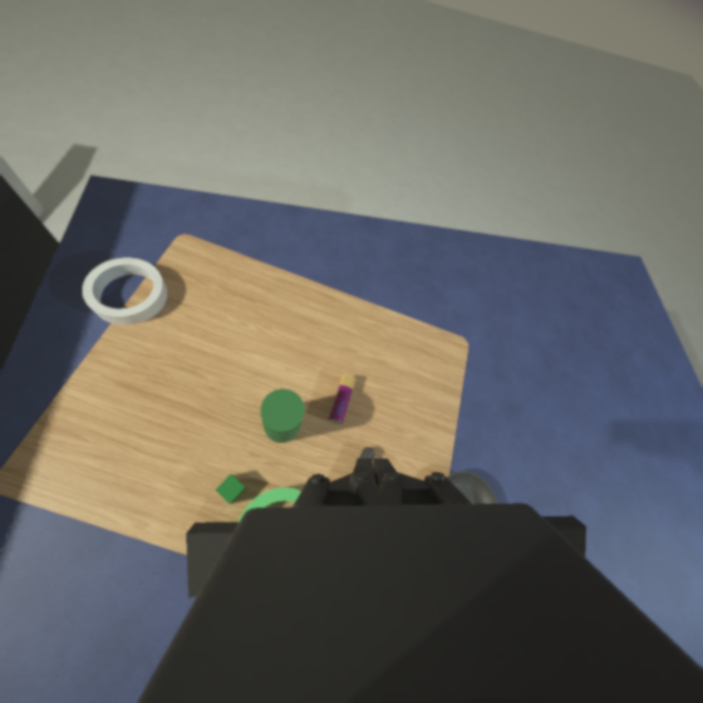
In the camera picture, the jaws need to travel toward the block by going down.
In the camera picture, the jaws need to travel toward pixel <295, 294> by going up.
In the camera picture, the jaws need to travel toward pixel <148, 482> by going down.
In the photo, the block is found to the left of the gripper.
For alignment with the cylinder, the direction of travel is left.
The straight-line distance between the gripper tips and the battery is thirty-three centimetres.
